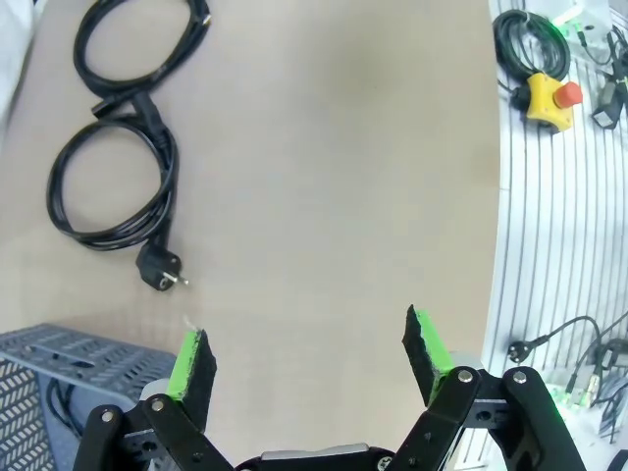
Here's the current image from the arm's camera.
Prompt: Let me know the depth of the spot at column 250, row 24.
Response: about 327 millimeters

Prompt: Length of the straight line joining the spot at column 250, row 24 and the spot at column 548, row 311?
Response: about 603 millimeters

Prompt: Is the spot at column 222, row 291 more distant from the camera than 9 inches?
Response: yep

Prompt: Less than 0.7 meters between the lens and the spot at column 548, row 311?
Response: yep

